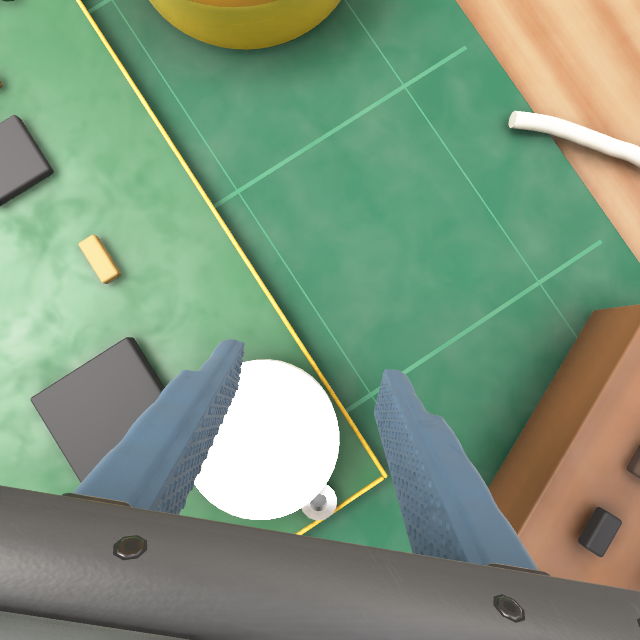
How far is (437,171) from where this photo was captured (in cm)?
33.6

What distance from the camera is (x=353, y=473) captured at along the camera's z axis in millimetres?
310

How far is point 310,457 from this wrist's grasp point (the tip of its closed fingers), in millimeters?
90

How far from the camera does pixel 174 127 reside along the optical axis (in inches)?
13.21

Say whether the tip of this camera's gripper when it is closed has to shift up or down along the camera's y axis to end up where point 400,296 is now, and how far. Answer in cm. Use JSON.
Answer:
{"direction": "up", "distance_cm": 4.6}

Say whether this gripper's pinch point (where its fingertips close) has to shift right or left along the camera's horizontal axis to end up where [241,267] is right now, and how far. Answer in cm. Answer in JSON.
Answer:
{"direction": "left", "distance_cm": 5.3}

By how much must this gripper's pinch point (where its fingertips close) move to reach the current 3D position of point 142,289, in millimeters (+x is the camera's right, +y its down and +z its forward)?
(-126, -50, 110)

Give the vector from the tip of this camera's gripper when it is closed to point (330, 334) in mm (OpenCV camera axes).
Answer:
(12, -17, 121)

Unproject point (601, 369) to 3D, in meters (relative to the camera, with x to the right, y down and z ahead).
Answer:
(0.182, 0.032, 0.279)

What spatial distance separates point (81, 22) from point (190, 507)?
0.37 meters

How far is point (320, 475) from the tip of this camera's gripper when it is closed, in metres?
0.10

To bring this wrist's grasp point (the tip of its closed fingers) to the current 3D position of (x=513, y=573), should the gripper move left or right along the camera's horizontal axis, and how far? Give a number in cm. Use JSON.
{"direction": "right", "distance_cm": 3.8}

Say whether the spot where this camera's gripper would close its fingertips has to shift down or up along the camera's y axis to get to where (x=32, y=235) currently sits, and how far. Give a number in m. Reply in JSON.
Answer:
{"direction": "up", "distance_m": 0.090}

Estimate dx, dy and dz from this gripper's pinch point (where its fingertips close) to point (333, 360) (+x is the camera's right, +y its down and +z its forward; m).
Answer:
(0.015, 0.003, 0.119)

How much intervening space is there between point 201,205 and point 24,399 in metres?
0.19

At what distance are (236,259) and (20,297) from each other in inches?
6.28

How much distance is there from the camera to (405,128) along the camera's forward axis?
33.7cm

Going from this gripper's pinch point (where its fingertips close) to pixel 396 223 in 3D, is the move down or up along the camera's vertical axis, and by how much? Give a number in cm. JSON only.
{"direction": "up", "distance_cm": 10.2}

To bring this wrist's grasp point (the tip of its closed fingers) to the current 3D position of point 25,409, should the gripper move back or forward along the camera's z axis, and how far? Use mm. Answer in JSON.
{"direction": "forward", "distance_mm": 104}

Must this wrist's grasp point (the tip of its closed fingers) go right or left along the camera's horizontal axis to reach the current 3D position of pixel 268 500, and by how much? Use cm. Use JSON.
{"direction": "left", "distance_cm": 2.8}
